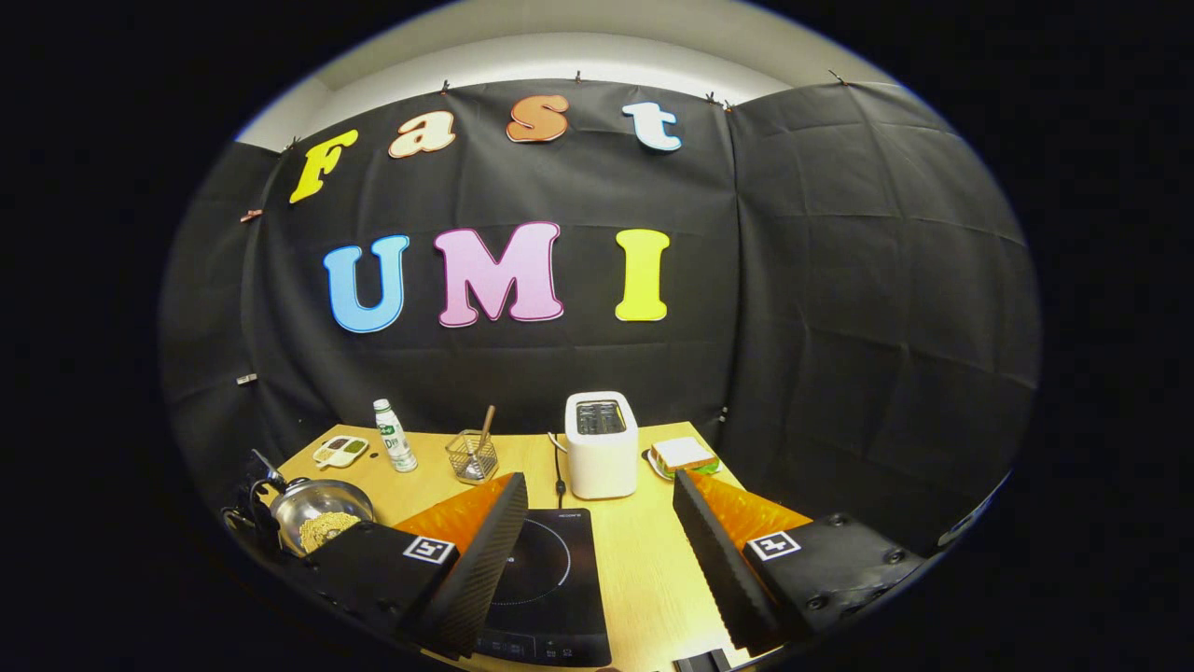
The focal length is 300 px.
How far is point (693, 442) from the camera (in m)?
0.585
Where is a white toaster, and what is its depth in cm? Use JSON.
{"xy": [599, 418], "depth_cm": 55.4}
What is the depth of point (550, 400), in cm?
92.4
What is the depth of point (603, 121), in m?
0.794
